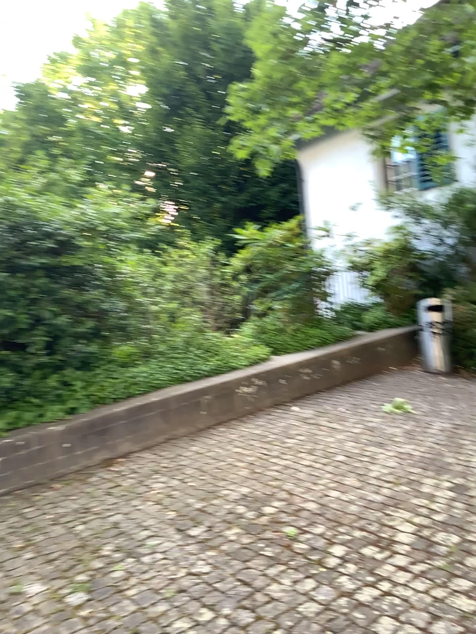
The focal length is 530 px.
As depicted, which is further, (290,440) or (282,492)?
(290,440)

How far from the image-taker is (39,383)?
4.35m

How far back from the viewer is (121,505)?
3180mm

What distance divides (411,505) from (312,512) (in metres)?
0.53

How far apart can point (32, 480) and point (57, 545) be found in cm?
107

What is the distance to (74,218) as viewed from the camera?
418cm

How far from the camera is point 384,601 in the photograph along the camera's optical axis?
204 centimetres

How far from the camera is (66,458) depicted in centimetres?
400

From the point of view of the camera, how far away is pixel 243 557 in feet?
8.06

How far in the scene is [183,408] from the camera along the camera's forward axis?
16.2 feet

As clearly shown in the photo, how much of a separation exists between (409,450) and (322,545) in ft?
4.56

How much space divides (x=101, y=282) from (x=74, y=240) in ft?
1.79

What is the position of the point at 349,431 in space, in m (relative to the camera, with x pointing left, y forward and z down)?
(-0.90, 4.23, 0.97)

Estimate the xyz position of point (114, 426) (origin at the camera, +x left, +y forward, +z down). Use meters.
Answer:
(1.05, 4.49, 0.99)

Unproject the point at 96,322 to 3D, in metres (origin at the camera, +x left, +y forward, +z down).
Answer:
(1.27, 4.77, 0.11)

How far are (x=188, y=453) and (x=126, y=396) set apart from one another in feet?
3.40

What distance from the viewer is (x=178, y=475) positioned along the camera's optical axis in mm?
3582

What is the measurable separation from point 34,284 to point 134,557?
236cm

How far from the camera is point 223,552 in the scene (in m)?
2.52
